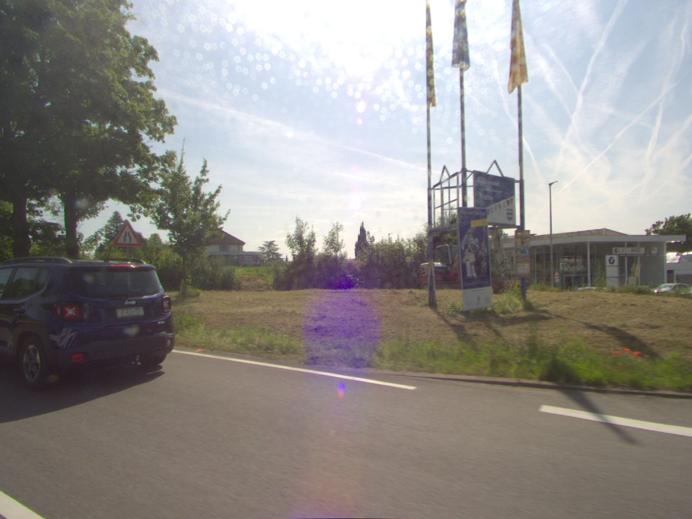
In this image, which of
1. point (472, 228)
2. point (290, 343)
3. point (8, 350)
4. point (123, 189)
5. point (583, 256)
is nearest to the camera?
point (8, 350)

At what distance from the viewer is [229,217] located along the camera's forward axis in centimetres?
2030

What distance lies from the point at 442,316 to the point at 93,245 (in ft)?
81.1

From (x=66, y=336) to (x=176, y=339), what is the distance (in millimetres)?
1266

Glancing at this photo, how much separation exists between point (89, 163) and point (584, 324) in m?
20.1

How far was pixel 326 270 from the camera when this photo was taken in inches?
1108

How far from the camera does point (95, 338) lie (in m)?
4.88

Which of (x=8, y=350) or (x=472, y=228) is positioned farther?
(x=472, y=228)

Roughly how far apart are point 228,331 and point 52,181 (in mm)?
15468

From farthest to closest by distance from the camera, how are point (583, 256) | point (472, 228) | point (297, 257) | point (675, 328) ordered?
1. point (583, 256)
2. point (297, 257)
3. point (472, 228)
4. point (675, 328)

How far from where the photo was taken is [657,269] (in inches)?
2190

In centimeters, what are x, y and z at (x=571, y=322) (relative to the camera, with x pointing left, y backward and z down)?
(-548, -1031, 147)

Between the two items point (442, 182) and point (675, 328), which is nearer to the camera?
point (675, 328)

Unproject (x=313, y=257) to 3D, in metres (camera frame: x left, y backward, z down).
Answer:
(2.25, -29.61, -0.14)

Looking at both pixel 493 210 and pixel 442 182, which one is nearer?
pixel 493 210

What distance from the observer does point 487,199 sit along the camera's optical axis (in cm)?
1365

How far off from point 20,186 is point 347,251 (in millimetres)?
18555

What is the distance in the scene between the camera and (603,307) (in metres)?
13.1

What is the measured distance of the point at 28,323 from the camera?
5.33 m

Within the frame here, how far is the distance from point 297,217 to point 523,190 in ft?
57.5

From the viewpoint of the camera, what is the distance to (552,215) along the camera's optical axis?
2646 cm

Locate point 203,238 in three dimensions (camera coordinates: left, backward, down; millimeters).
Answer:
(6471, -19366, -892)

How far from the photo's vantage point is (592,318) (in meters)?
11.2
